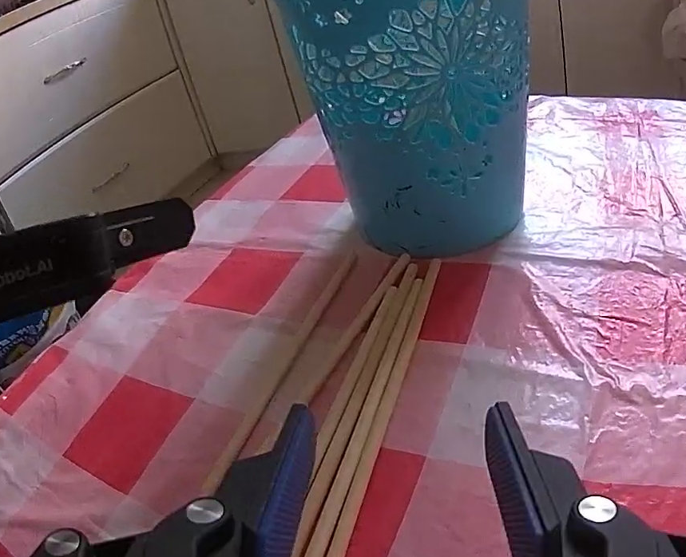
What distance separates the point at (220, 341) from the camera? Answer: Roughly 0.246 metres.
i need the depth for the point at (108, 412) Answer: Roughly 0.222 metres.
The point at (183, 432) or the point at (83, 286): which one is farther away from the camera? Answer: The point at (183, 432).
what depth is the point at (685, 473) at Answer: Roughly 0.125 metres.
between the point at (613, 189) and the point at (93, 208) which is further from camera Answer: The point at (93, 208).
Could you work out the distance between the point at (220, 341) and the point at (83, 286)? Answer: Roughly 0.141 metres.
